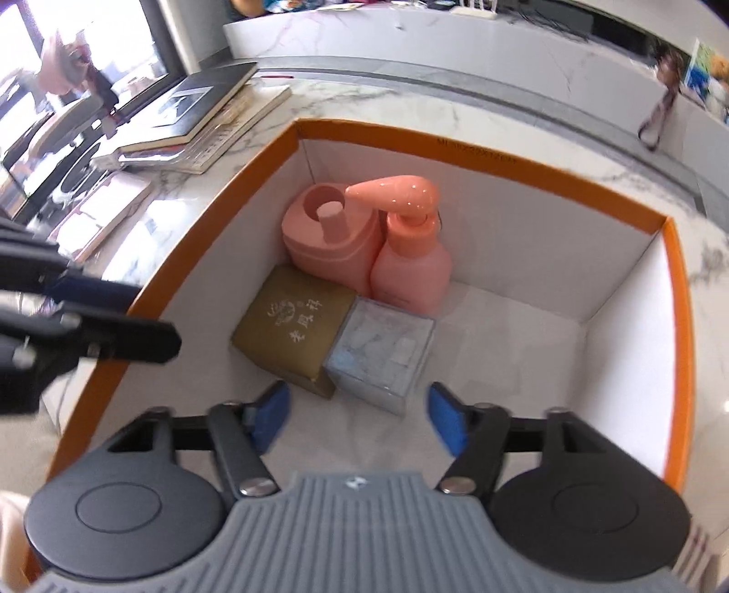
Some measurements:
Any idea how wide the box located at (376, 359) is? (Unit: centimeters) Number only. 4.6
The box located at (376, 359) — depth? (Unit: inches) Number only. 6.7
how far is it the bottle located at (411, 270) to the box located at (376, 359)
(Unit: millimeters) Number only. 50
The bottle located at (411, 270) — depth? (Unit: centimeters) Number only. 17.9
